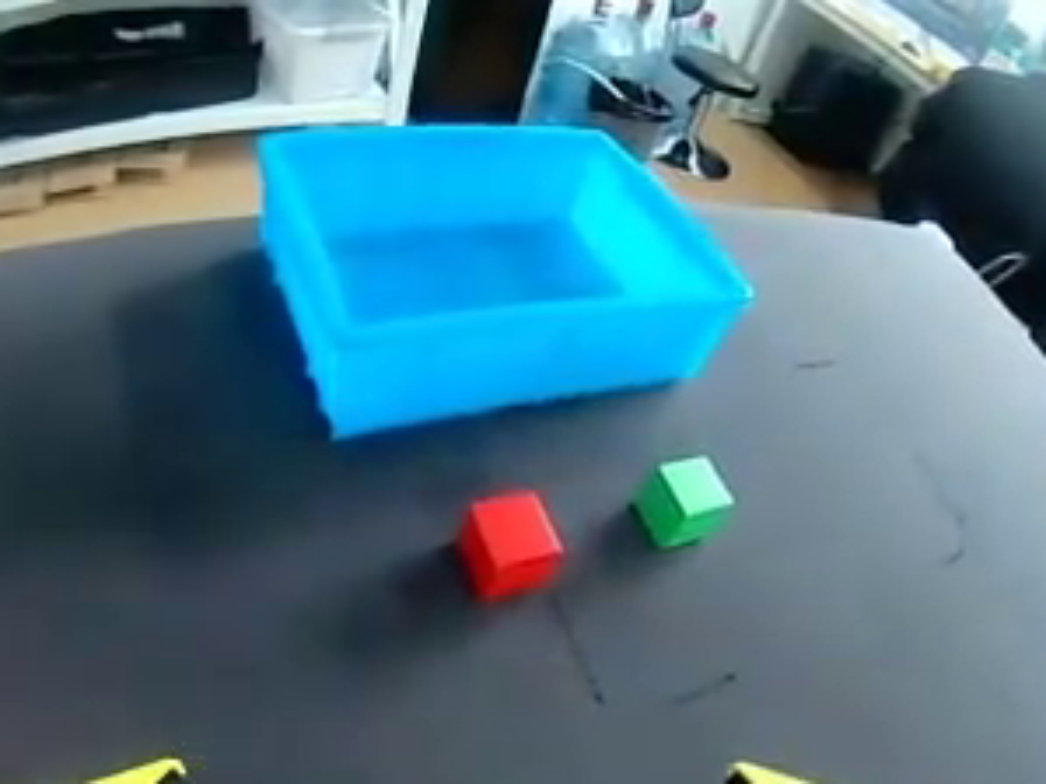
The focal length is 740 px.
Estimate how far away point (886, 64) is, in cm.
207.6
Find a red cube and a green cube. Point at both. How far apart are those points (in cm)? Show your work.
Red cube: pixel (509, 544), depth ≈ 29.0 cm
Green cube: pixel (680, 505), depth ≈ 31.9 cm
Offset in the image plane ≈ 8.1 cm
Depth offset = 31.9 - 29.0 = 2.9 cm
Straight-line distance = √(offset in the image plane² + depth offset²) = √(8.1² + 2.9²) = 8.6 cm
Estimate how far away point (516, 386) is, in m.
0.354
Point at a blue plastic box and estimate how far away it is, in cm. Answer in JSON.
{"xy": [470, 271], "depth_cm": 41.8}
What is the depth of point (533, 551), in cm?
29.0
